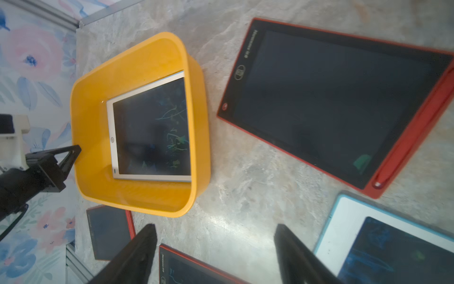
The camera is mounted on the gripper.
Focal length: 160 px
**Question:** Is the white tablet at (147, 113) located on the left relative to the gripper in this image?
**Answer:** Yes

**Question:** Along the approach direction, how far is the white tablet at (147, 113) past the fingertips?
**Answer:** 0.254 meters

